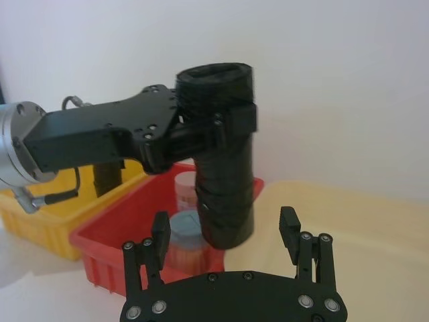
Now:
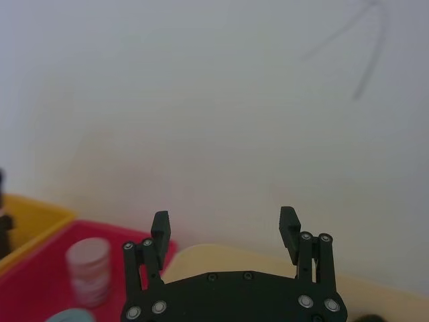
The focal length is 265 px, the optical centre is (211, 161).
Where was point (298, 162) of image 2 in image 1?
[383, 100]
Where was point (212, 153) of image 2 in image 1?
[297, 99]
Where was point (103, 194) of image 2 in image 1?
hidden
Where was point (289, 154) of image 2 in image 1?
[374, 93]
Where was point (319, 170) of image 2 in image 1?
[406, 107]
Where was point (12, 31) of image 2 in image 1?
[121, 12]
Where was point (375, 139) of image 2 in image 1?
out of view
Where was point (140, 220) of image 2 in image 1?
hidden
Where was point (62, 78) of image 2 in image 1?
[160, 46]
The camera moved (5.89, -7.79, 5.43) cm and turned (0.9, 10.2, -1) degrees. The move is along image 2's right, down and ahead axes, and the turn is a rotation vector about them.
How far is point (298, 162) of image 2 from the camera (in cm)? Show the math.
Same point in image 1: (383, 100)
Lens distortion: small
Without the rotation = (383, 100) rotated by (-0.9, -10.2, 1) degrees = (323, 112)
Disparity in y = 112 - 162 = -50 px
Pixels from centre = 112 - 161 = -49 px
Depth = (focal length * move down - pixels from centre * move ahead) / disparity = (265 * (-7.79) - (-49) * 5.43) / (-50) = (-2064.35 - (-266.07)) / (-50) = -1798.28 / (-50) = 36.0 cm
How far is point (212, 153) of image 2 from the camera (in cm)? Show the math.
Same point in image 1: (297, 99)
Lens distortion: small
Without the rotation = (297, 99) rotated by (-0.9, -10.2, 1) degrees = (248, 107)
Disparity in y = 107 - 153 = -46 px
Pixels from centre = 107 - 161 = -54 px
Depth = (focal length * move down - pixels from centre * move ahead) / disparity = (265 * (-7.79) - (-54) * 5.43) / (-46) = (-2064.35 - (-293.22)) / (-46) = -1771.13 / (-46) = 38.5 cm
